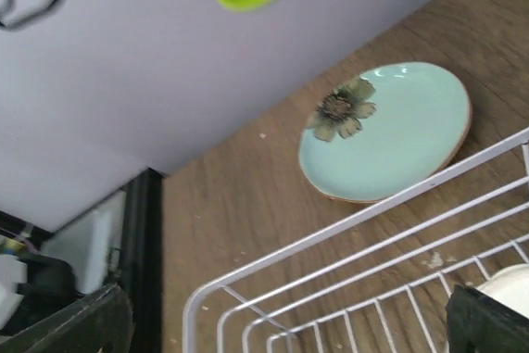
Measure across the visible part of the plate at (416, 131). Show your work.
True size ≈ 19.4 cm
Opposite edges: (303, 171), (465, 90)
Size in pixels = sqrt((465 - 303)^2 + (171 - 90)^2) = 181 px
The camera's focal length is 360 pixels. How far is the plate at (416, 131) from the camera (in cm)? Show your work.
Depth = focal length * true size / size in pixels = 360 * 19.4 / 181 = 38.6 cm
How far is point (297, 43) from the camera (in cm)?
59.3
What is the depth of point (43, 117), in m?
0.59
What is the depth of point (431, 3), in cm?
51.3
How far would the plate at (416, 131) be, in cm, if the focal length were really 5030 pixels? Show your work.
Depth = focal length * true size / size in pixels = 5030 * 19.4 / 181 = 539.1 cm
